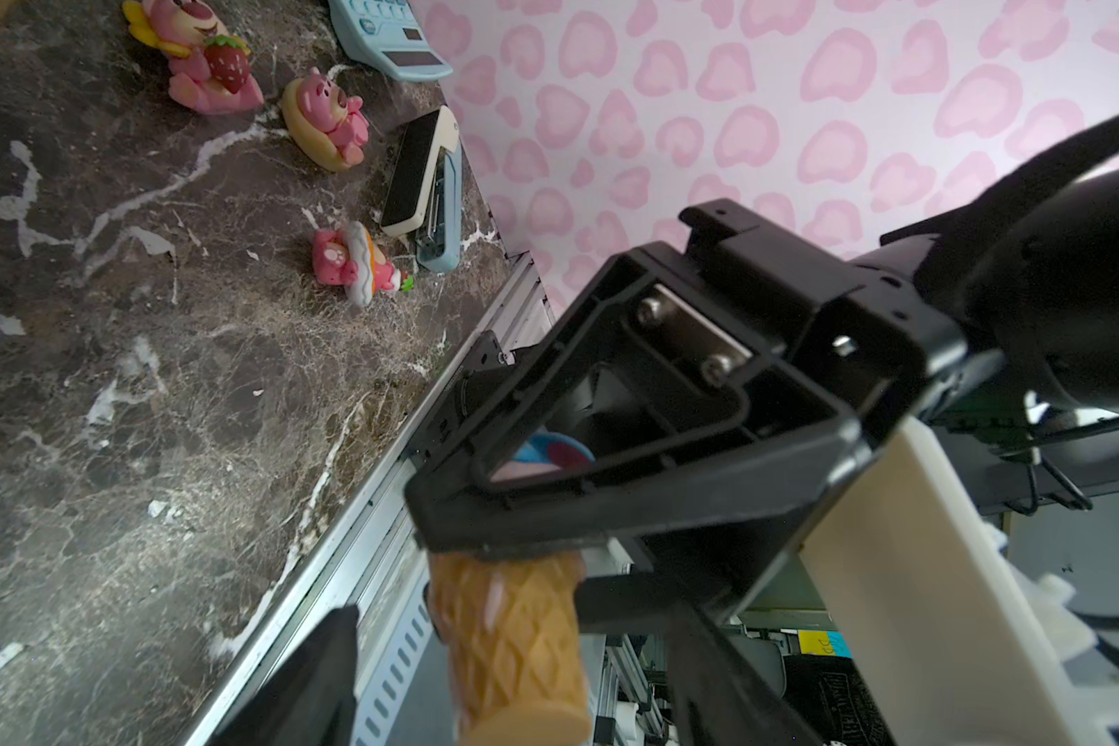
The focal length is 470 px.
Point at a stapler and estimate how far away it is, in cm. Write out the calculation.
Pixel: (422, 206)
Opposite edges: (419, 264), (425, 115)
Size in pixels = √((425 - 419)² + (264 - 115)²) = 149 px
Physical size ≈ 13.4 cm
Distance = focal length · physical size / size in pixels = 470 · 13.4 / 149 = 42.3 cm
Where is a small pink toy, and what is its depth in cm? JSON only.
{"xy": [353, 265], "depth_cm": 31.4}
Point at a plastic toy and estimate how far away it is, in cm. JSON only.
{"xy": [177, 24], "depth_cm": 24.3}
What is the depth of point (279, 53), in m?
0.34
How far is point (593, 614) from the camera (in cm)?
11.5
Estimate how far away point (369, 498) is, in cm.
34.6
